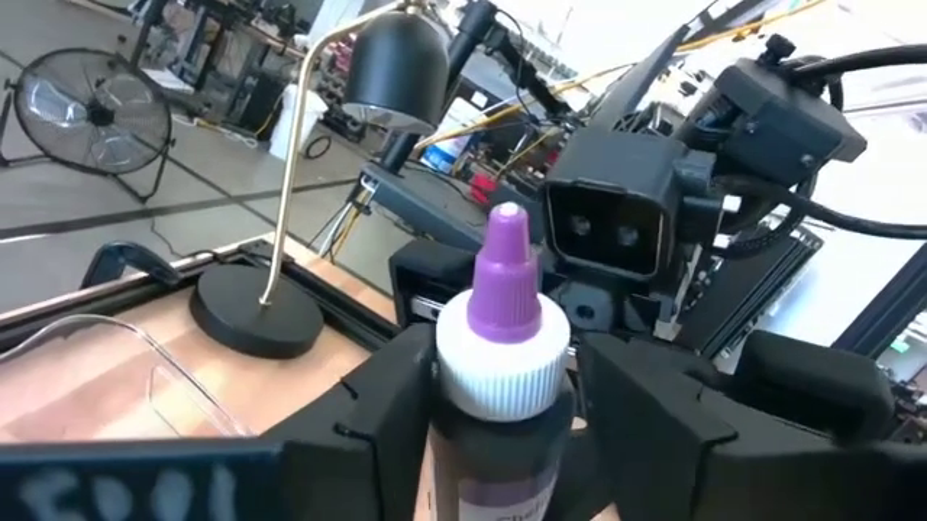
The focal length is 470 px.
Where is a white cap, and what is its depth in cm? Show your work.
Pixel: (504, 355)
Endpoints: (437, 353), (566, 361)
Span in pixels = sqrt((566 - 437)^2 + (361 - 353)^2) = 129 px
Real span: about 2.7 cm
Distance = focal length * real span / span in pixels = 470 * 2.7 / 129 = 9.8 cm
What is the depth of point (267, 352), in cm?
57.7
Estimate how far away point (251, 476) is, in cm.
3.5
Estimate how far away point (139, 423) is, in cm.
40.9
